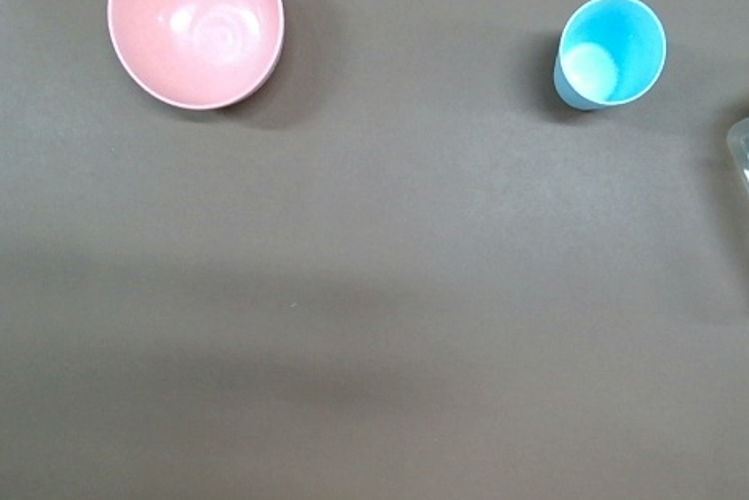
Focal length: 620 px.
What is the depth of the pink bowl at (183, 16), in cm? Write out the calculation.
Real size ≈ 13.3 cm
Edge pixels: (107, 16), (283, 16)
Size in pixels = 283 - 107 = 176 px
Distance = focal length * real size / size in pixels = 620 * 13.3 / 176 = 46.9 cm
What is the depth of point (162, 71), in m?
0.50
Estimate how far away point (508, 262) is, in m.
0.55
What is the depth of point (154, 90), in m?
0.48
